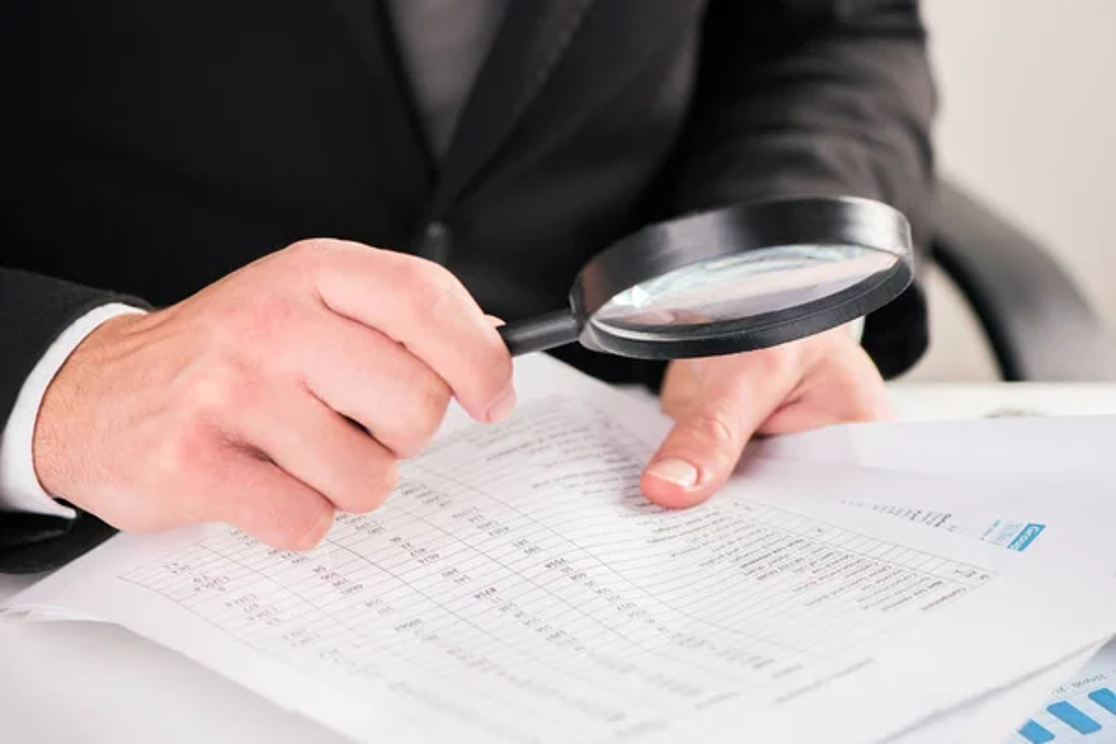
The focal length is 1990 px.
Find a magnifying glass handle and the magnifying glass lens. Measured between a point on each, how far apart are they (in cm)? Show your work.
Magnifying glass handle: pixel (540, 333), depth ≈ 60.7 cm
Magnifying glass lens: pixel (741, 287), depth ≈ 59.2 cm
Gap across the image ≈ 6.1 cm
Depth gap = 60.7 - 59.2 = 1.5 cm
Straight-line distance = √(gap across the image² + depth gap²) = √(6.1² + 1.5²) = 6.3 cm
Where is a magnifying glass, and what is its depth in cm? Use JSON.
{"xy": [731, 279], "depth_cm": 58.4}
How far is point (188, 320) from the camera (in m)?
0.62
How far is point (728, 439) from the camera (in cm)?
69.8
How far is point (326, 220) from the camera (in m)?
0.91
